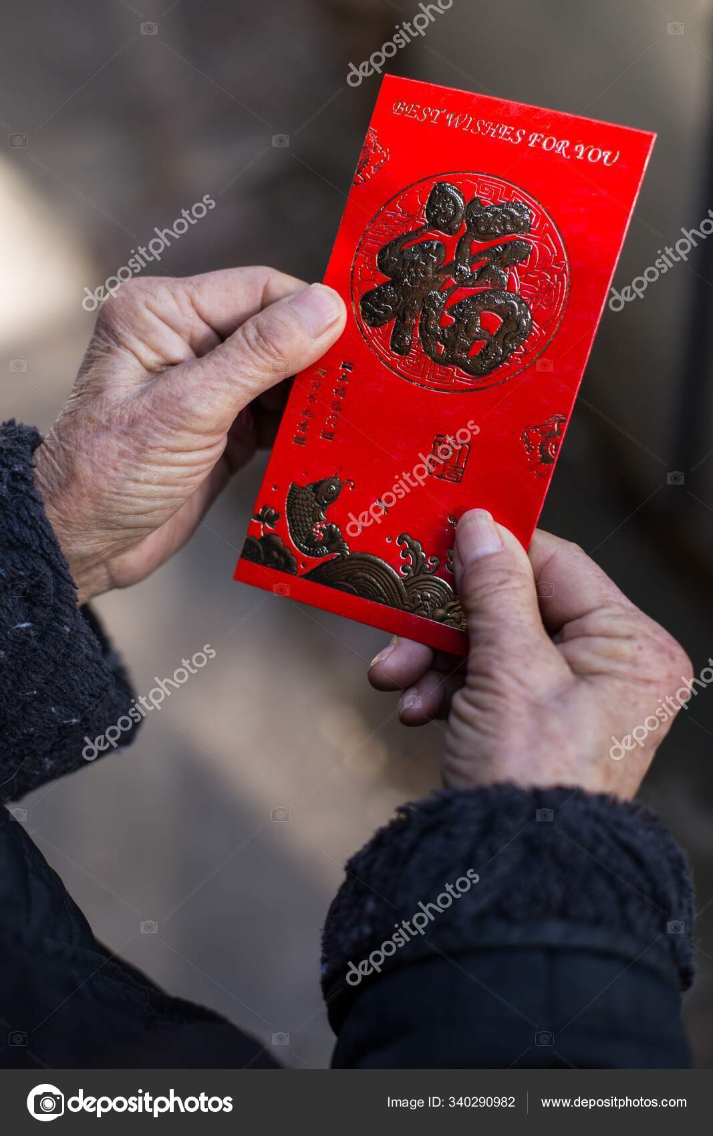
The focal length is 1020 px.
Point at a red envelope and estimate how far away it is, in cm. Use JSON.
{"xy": [444, 352], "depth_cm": 30.9}
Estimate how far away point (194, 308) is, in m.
0.334
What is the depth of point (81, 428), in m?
0.318
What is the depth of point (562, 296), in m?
0.300
